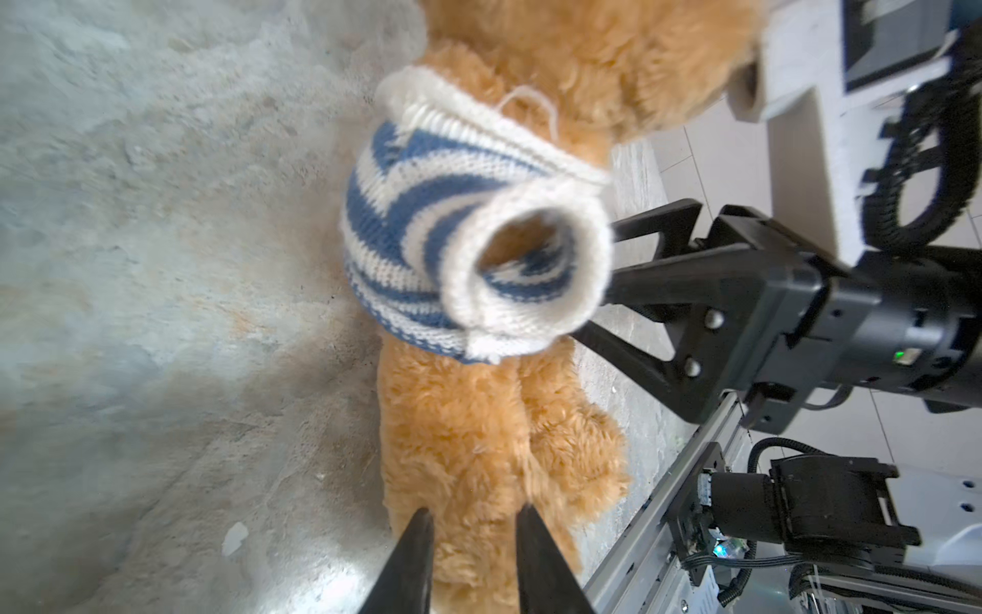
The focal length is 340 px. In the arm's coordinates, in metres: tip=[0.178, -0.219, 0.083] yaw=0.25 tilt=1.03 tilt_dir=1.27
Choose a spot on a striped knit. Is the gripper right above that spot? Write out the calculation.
Striped knit: pixel (455, 173)
Where the gripper would land: (351, 504)
Error right in the picture ≈ -0.029 m (as if seen from straight overhead; perspective puts the point's pixel right of the landing spot)
Error up in the picture ≈ 0.075 m
Picture right, in the arm's axes = (cos(yaw), sin(yaw)) = (cos(0.25), sin(0.25)) = (0.969, 0.247)
Picture up, in the arm's axes = (-sin(yaw), cos(yaw)) = (-0.247, 0.969)
Move = error right × picture right + error up × picture up = -0.029 × (0.969, 0.247) + 0.075 × (-0.247, 0.969) = (-0.047, 0.066) m
Goal = tip + move = (0.178, -0.219) + (-0.047, 0.066) = (0.131, -0.153) m
Length of the move = √((-0.047)² + 0.066²) = 0.081 m
Lined up (within 0.02 m)? 0.081 ≥ 0.02, so no
